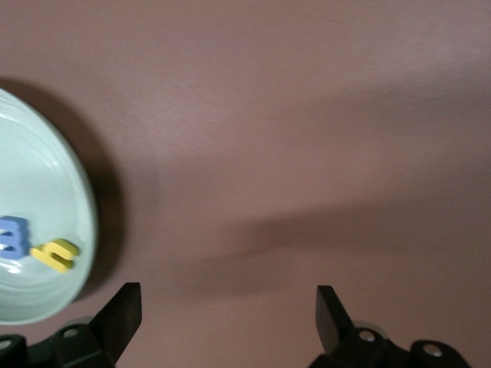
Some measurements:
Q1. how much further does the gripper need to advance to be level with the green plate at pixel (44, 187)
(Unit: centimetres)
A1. about 7.5 centimetres

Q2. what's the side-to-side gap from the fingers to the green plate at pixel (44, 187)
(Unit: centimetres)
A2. left: 15.1 centimetres

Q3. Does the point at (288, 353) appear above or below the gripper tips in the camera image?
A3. below

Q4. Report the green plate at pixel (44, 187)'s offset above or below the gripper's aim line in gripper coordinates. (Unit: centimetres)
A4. up: 5.6 centimetres

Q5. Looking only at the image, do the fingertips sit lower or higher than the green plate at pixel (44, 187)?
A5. lower

